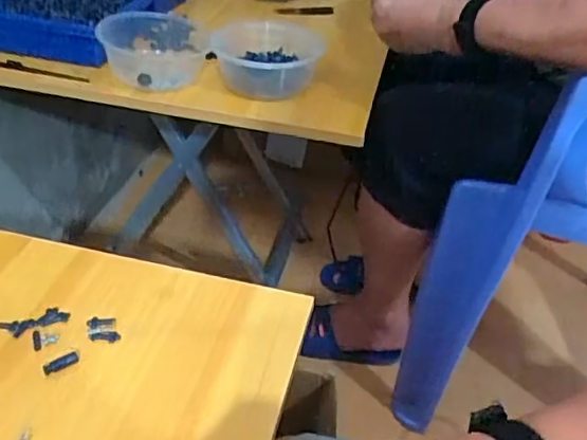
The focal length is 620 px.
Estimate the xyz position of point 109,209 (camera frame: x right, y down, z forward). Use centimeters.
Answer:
(-37.5, -2.0, 126.7)

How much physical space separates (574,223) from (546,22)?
0.284 metres

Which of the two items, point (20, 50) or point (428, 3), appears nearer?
point (428, 3)

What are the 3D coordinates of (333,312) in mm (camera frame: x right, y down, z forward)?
(67, 154, 1030)

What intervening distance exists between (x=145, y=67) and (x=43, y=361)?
43.2 cm

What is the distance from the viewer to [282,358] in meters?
0.441

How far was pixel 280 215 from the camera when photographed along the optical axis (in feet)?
4.251

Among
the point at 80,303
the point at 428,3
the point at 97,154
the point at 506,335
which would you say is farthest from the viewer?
the point at 97,154

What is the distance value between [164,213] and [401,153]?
0.647 meters

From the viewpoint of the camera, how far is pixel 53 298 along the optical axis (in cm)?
46.6

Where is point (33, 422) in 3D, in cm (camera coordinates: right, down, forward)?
(-16.2, 12.6, 38.7)

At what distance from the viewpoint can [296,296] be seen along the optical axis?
1.607ft

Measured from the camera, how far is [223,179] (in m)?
1.236

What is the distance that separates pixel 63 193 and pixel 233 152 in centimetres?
32.8

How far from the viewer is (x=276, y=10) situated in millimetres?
973

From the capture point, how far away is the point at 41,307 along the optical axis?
0.460 metres

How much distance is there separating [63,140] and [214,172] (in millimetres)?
283

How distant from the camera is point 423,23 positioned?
649 millimetres

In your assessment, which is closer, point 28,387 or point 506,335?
point 28,387

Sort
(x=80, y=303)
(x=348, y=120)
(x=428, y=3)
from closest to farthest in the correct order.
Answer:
(x=80, y=303) < (x=428, y=3) < (x=348, y=120)

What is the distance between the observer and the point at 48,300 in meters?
0.465

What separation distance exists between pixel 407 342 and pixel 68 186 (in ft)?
2.251

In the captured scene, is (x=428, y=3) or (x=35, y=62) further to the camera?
(x=35, y=62)
